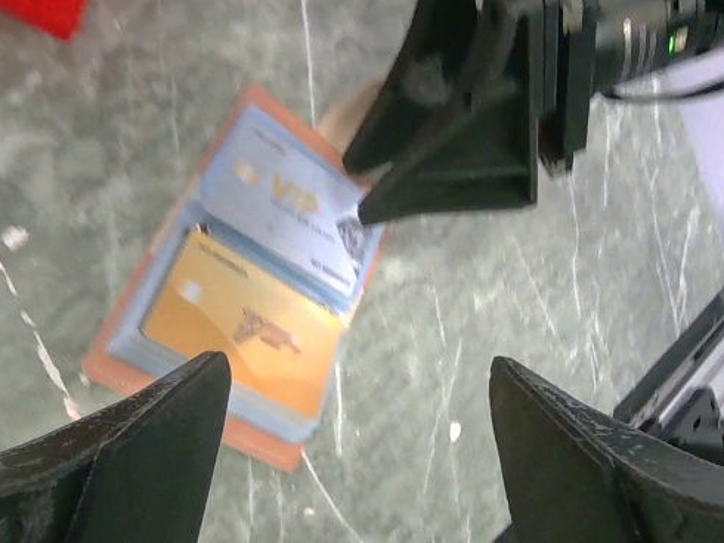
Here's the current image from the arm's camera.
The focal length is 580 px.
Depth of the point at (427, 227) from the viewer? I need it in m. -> The distance from the camera to the point at (427, 227) is 0.349 meters.
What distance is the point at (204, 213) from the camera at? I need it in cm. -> The camera is separated from the point at (204, 213) by 25.5 centimeters.
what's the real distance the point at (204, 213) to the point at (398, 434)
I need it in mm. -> The real-world distance between the point at (204, 213) and the point at (398, 434) is approximately 155 millimeters.
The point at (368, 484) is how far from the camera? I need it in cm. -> The camera is separated from the point at (368, 484) by 29.5 centimeters.
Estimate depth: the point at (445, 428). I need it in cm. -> The camera is separated from the point at (445, 428) by 33.1 centimeters.
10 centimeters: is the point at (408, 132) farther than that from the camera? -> Yes.
